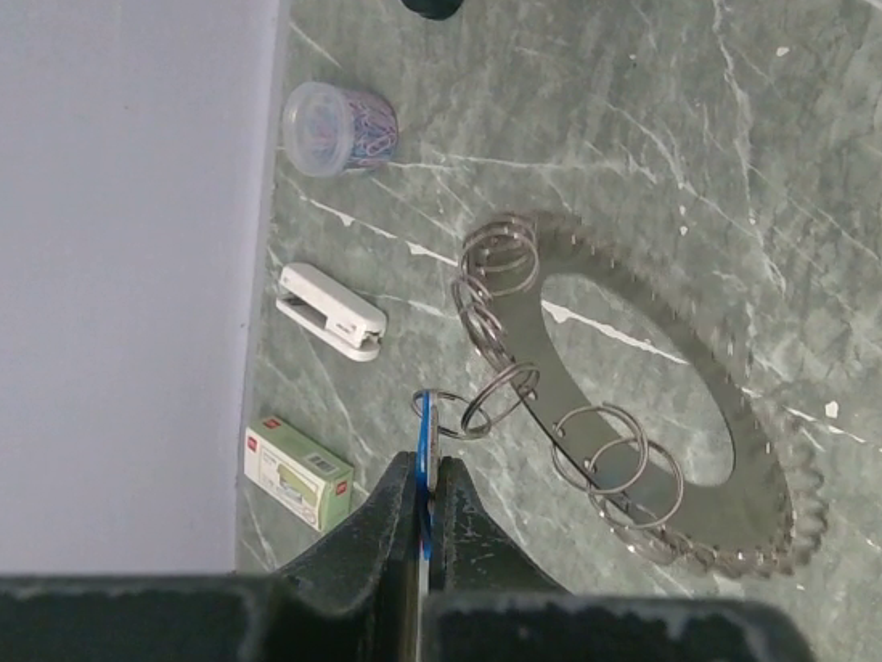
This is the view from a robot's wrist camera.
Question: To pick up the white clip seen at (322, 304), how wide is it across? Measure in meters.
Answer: 0.043 m

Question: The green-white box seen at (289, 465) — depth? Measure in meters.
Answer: 0.550 m

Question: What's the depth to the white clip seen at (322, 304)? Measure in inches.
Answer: 19.3 in

